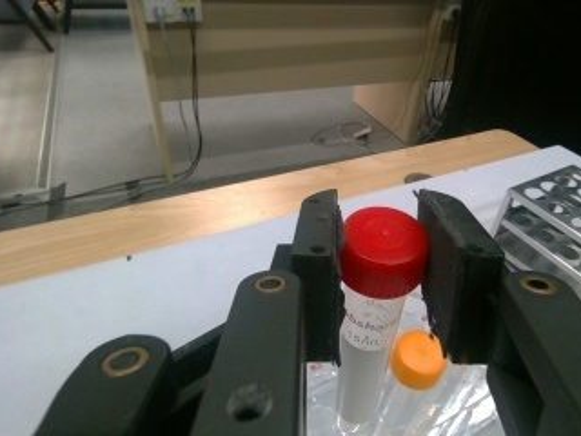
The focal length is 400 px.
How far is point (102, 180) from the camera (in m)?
1.585
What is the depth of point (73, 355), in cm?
26.6
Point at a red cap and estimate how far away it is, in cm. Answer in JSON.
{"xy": [384, 255], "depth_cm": 9.2}
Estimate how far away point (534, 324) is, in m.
0.060
